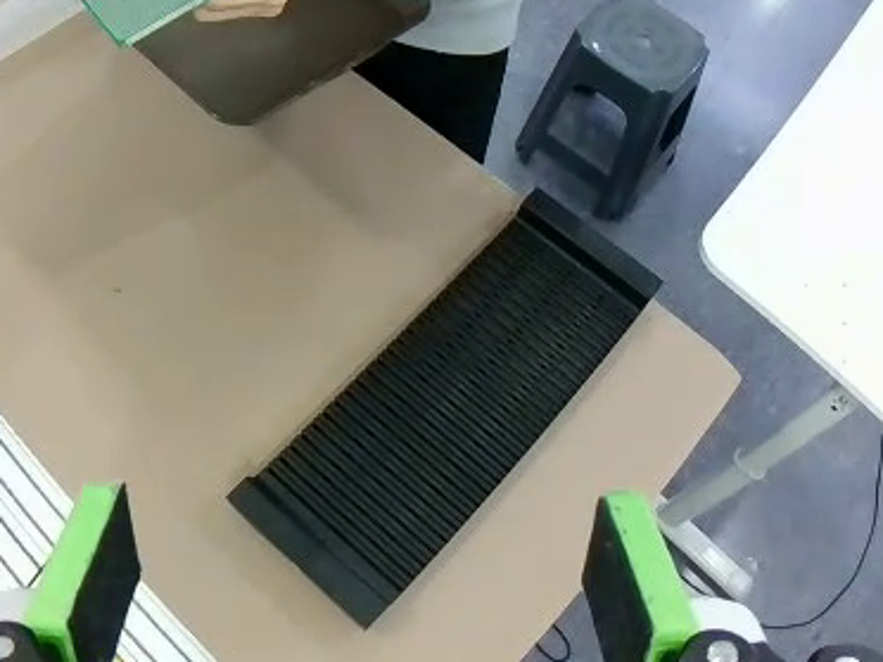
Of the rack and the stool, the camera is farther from the stool.
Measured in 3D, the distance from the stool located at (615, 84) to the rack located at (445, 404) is 4 feet.
